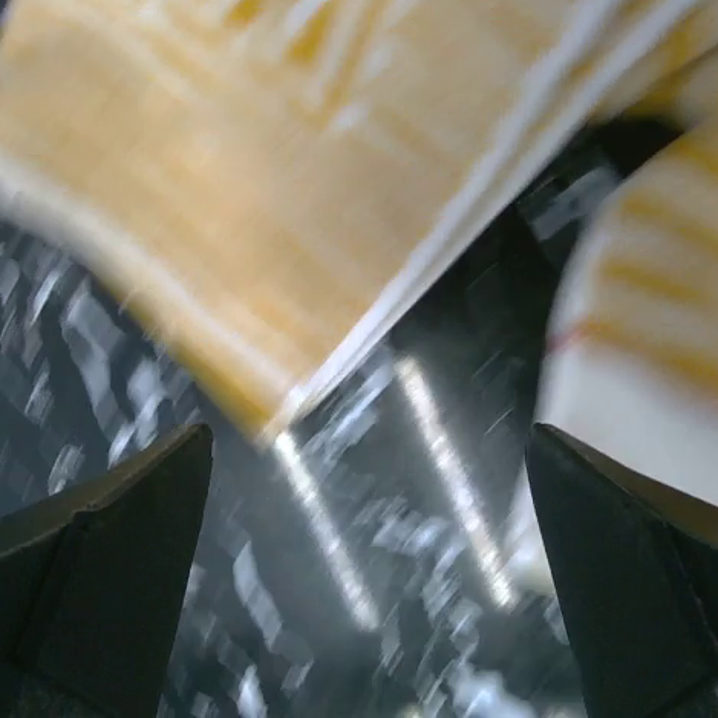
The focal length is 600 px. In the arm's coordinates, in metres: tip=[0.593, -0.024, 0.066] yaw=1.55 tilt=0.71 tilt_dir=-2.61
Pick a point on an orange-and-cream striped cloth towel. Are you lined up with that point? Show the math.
Orange-and-cream striped cloth towel: at (270, 158)
Spot straight below the gripper: (436, 374)
Offset right in the image ≈ -0.055 m
Offset up in the image ≈ 0.069 m
Image right, in the arm's axes = (cos(yaw), sin(yaw)) = (cos(1.55), sin(1.55)) = (0.021, 1.000)
Image up, in the arm's axes = (-sin(yaw), cos(yaw)) = (-1.000, 0.021)
Move = offset right × image right + offset up × image up = -0.055 × (0.021, 1.000) + 0.069 × (-1.000, 0.021) = (-0.070, -0.054) m
Target = tip + move = (0.593, -0.024) + (-0.070, -0.054) = (0.523, -0.078) m
Distance to move = √((-0.070)² + (-0.054)²) = 0.088 m
Lined up (within 0.02 m)? 0.088 ≥ 0.02, so no
